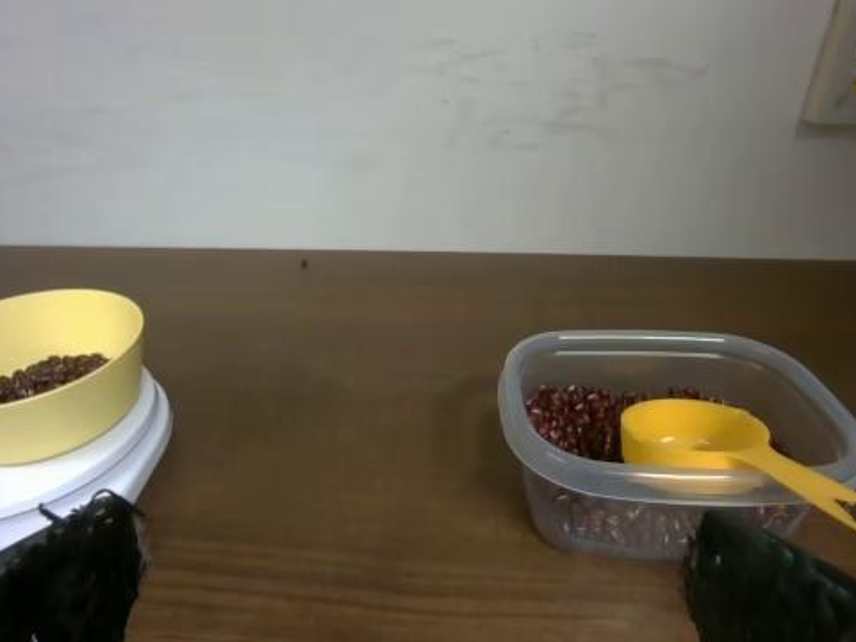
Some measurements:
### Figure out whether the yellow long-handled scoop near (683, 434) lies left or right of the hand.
Right.

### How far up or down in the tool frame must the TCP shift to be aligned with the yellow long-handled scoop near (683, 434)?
0.094 metres down.

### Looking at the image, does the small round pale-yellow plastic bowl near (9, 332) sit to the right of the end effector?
Nope.

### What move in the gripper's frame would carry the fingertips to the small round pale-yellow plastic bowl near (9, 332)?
0.249 metres left / 0.079 metres down / 0.238 metres forward.

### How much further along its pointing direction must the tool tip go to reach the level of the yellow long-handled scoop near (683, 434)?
0.159 metres.

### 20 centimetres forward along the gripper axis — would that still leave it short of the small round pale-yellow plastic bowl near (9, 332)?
Yep.

